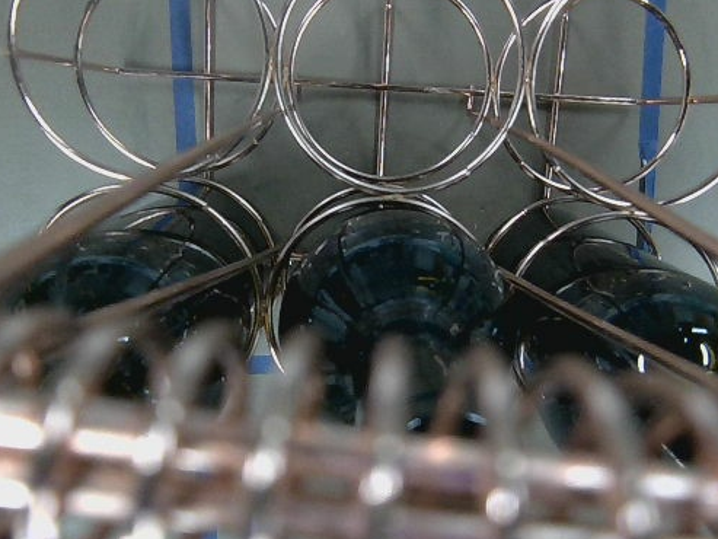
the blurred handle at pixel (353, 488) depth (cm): 7.7
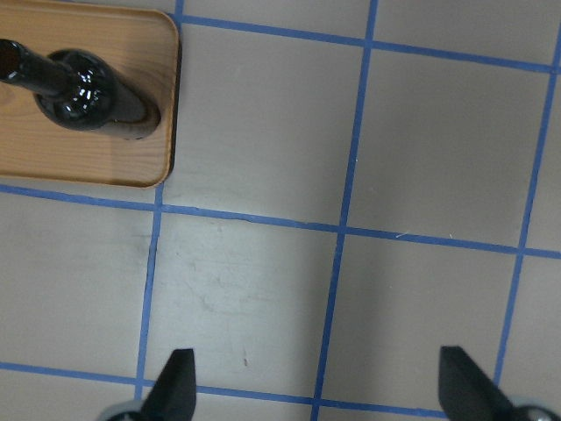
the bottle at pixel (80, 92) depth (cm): 33.4
